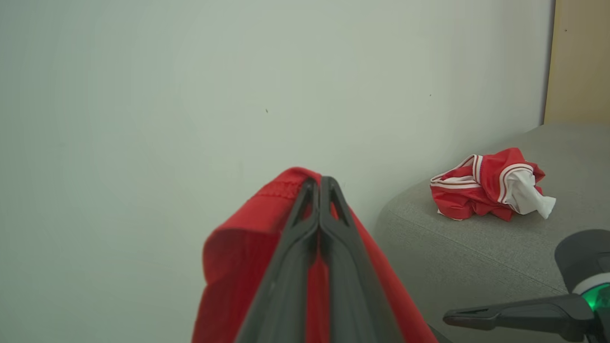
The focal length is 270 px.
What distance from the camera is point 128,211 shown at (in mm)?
513

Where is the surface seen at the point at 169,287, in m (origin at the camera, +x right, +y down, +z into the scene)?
(-0.290, 0.250, 0.575)

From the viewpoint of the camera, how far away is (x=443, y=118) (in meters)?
0.924

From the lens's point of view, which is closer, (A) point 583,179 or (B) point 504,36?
(A) point 583,179

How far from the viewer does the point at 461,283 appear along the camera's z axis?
480 mm

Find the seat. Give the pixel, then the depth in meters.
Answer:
(590, 187), 0.530 meters

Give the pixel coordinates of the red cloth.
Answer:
(238, 254)

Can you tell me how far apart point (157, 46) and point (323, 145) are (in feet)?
1.346

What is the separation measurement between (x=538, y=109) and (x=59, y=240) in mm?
1889

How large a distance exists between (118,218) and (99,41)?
1.014 ft

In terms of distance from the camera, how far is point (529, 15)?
3.564 ft

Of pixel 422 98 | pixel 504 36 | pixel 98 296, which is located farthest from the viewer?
pixel 504 36

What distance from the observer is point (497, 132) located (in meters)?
1.134

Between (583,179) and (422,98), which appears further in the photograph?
(422,98)

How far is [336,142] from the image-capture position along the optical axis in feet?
2.362

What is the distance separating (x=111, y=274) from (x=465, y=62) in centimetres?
118.3

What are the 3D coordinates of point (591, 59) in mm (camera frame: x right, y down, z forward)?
(1150, -456, 972)

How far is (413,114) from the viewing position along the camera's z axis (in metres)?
0.847

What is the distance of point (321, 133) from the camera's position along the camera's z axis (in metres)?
0.691
